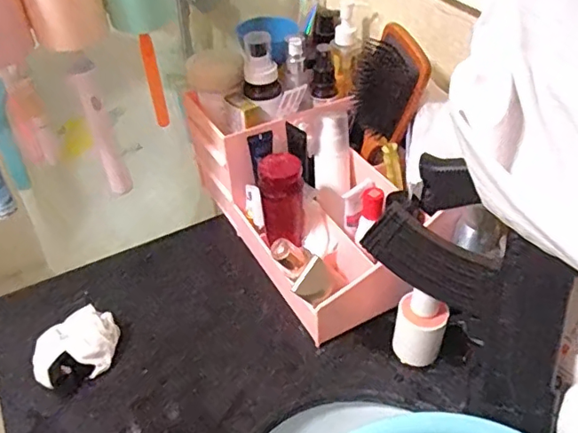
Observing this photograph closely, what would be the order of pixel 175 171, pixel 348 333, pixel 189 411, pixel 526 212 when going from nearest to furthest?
pixel 526 212 < pixel 189 411 < pixel 348 333 < pixel 175 171

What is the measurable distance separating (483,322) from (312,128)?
31.2cm

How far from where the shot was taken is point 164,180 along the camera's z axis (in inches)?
70.87

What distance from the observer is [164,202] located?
1828 mm

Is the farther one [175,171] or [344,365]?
[175,171]

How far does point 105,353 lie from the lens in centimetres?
59.2

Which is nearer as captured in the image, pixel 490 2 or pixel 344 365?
pixel 490 2

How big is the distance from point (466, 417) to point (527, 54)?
1.123 ft

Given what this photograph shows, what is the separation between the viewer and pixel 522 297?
45.6cm

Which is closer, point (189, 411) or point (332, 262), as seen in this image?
point (189, 411)

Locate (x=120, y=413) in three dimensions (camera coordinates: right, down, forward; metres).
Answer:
(-0.175, 0.204, 0.560)

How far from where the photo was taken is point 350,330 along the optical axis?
61.8cm

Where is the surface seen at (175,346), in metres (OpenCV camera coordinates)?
(-0.130, 0.149, 0.618)

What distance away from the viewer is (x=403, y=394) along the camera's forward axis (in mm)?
571

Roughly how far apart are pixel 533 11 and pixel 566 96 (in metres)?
0.066

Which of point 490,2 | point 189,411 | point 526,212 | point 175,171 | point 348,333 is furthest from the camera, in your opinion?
point 175,171

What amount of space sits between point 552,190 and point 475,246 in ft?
0.558

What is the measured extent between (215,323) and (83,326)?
148 mm

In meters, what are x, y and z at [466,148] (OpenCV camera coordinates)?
(0.136, -0.052, 0.415)

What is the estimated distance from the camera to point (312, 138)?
67.3 centimetres

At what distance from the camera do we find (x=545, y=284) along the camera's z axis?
1.457ft

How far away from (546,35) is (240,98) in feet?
1.292

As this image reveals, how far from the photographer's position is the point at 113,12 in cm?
54.4
